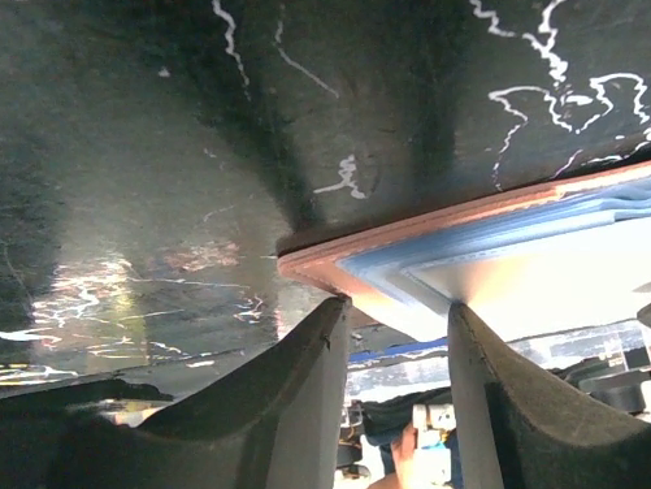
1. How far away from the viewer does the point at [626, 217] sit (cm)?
Approx. 10.4 centimeters
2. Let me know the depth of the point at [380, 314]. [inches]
Approx. 6.1 inches
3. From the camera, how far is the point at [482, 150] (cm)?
Approx. 8.1 centimeters
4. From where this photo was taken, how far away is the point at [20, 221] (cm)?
Approx. 8.6 centimeters
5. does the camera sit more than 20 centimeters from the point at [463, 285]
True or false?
False
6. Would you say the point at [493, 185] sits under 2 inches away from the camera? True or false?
False
